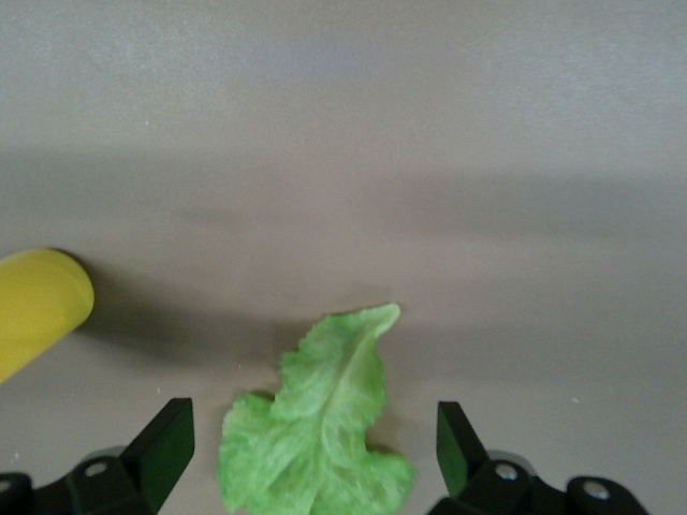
What's the left-right separation from the fingertips to the leaf at column 294, row 455 (metres)? A rough figure will do.
Left 0.02 m
Determine if the end effector, advanced 0.03 m along its pointing direction, would still be short of the leaf at column 294, row 455.
Options: No | Yes
Yes
in gripper frame, up/down to the leaf at column 294, row 455?
Options: up 0.06 m | down 0.06 m
down 0.06 m
